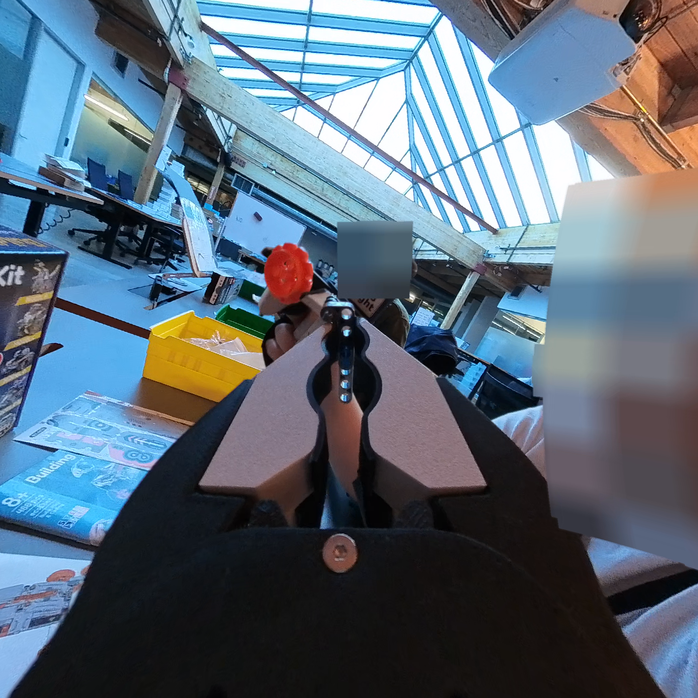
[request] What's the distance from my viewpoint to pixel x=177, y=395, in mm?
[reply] 552 mm from the camera.
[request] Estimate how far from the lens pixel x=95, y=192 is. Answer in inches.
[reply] The depth is 136 in.
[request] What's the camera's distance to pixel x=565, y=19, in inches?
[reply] Depth: 55 in.
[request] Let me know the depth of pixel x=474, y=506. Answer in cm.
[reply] The camera is 6 cm from pixel x=474, y=506.
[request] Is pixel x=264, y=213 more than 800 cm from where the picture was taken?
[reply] No.
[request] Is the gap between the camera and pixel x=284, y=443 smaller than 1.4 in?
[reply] No.
